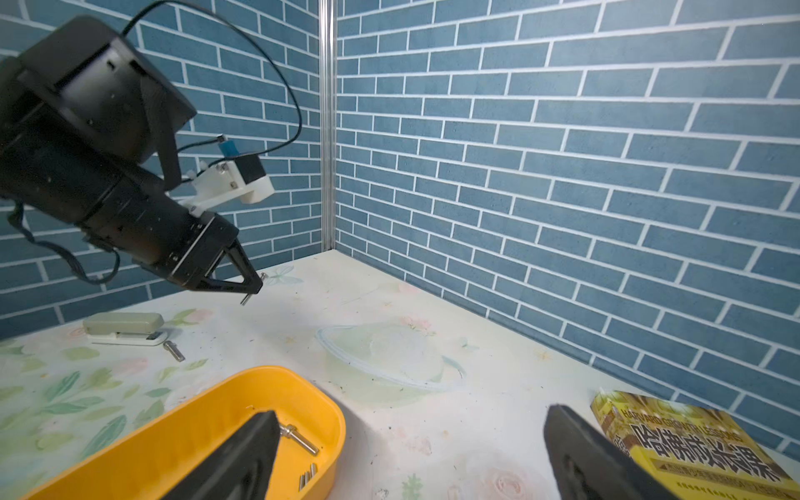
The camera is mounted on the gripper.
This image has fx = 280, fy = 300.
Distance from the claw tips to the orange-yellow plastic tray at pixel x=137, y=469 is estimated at 33.5 cm.
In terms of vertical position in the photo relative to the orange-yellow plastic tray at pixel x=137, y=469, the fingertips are further up.
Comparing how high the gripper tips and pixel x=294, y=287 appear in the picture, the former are lower.
